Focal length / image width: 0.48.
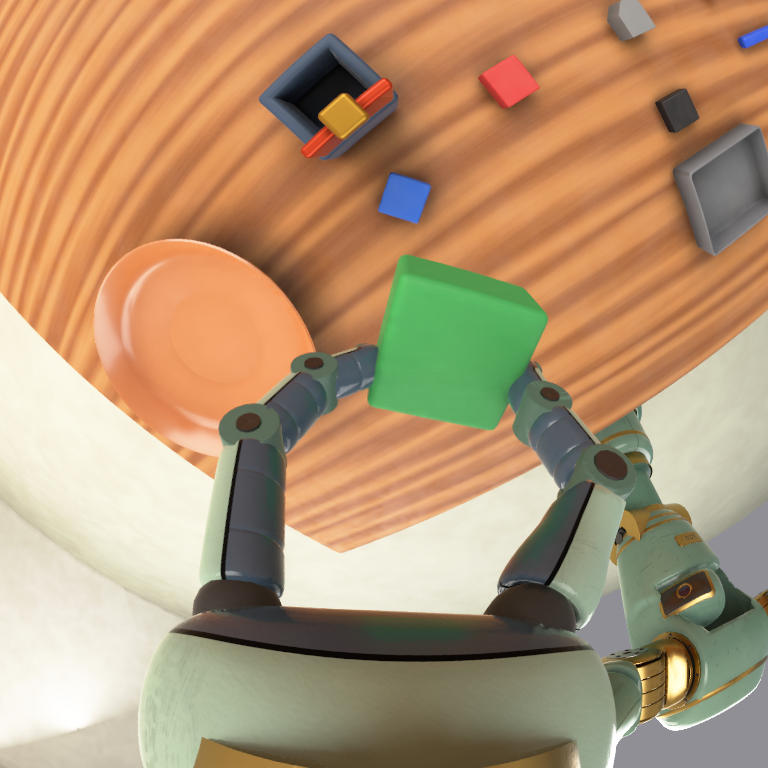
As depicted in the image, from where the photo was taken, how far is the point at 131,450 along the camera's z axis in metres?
1.772

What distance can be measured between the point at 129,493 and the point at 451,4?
285.4 cm

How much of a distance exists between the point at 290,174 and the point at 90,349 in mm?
364

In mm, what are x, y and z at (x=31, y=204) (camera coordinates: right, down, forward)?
(-432, -220, 259)

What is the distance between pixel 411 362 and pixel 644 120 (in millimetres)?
362

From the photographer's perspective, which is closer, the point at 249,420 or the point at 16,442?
the point at 249,420

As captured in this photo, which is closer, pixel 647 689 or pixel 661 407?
pixel 647 689

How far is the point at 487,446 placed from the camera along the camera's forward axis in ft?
1.512

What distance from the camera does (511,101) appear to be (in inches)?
8.41

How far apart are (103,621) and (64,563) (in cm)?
94.2

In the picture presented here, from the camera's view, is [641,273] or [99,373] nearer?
[641,273]

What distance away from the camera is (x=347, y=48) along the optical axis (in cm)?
16.6

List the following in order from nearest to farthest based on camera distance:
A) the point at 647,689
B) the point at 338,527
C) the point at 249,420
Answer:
the point at 249,420 → the point at 647,689 → the point at 338,527

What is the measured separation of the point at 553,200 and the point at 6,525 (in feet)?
19.685

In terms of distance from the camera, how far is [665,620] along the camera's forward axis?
31.4 cm

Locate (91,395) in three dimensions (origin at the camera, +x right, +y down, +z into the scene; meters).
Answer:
(-1.576, 0.062, 1.532)

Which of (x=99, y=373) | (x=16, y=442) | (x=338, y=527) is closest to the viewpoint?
(x=99, y=373)

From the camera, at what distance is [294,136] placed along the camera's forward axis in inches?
9.98

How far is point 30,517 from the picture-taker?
2841mm

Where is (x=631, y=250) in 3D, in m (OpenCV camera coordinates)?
(0.251, -0.136, 0.296)

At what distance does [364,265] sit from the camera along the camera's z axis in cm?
32.5

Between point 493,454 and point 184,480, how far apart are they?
6.578ft

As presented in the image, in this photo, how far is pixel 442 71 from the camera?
0.217 metres
